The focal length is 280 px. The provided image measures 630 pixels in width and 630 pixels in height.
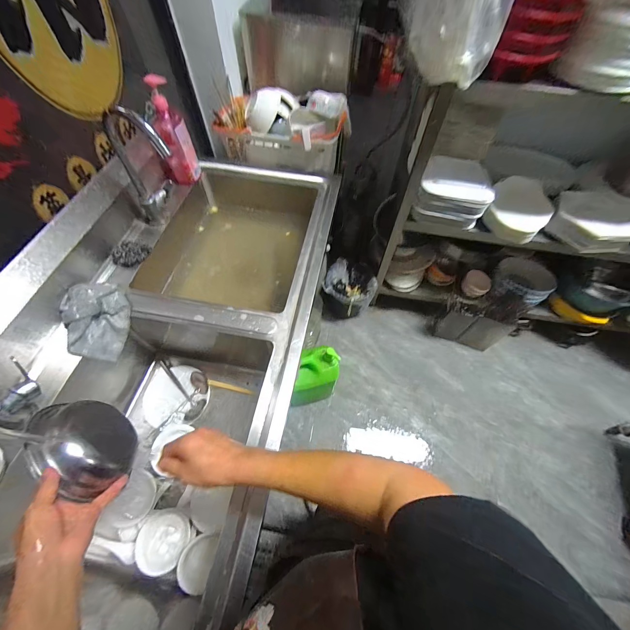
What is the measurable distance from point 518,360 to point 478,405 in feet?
1.13

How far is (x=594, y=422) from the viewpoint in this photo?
49.30 inches

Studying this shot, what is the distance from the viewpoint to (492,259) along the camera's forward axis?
1302 millimetres

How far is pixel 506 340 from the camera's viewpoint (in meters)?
1.43

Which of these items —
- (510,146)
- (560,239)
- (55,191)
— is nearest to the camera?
(55,191)

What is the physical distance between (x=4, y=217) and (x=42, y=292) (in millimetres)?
160

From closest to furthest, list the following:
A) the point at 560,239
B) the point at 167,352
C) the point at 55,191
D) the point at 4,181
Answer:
1. the point at 4,181
2. the point at 55,191
3. the point at 167,352
4. the point at 560,239

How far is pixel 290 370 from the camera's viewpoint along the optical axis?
0.60 meters

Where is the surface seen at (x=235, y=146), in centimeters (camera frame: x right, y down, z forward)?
(-28.1, -59.4, 98.9)

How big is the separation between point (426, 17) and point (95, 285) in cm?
96.0

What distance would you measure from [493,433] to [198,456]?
52.27 inches

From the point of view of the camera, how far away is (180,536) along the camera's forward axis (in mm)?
617

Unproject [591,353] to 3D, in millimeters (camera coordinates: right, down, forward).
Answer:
(1410, 197, 1430)

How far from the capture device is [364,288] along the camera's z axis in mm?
1391

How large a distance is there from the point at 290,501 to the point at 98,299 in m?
0.94

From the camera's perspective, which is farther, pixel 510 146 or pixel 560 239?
pixel 510 146

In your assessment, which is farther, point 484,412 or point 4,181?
point 484,412

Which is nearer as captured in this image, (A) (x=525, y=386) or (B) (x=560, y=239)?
(B) (x=560, y=239)

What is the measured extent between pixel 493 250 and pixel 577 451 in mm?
935

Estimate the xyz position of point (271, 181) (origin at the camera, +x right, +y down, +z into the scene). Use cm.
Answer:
(-15.6, -47.7, 99.7)

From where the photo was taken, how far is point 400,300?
152.1 centimetres

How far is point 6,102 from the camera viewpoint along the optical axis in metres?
0.56

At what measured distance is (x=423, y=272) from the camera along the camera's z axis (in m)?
1.36
